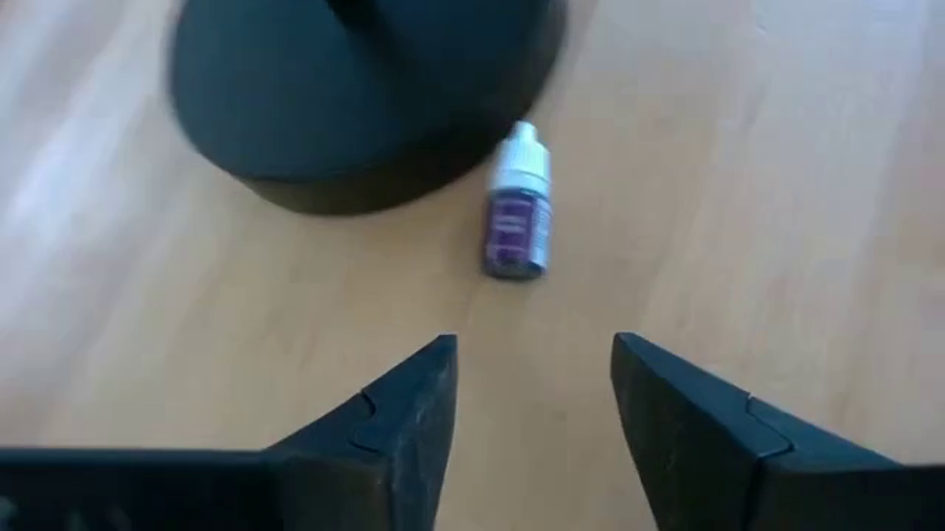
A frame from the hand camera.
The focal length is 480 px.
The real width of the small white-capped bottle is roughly 17 mm.
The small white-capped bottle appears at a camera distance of 130 mm.
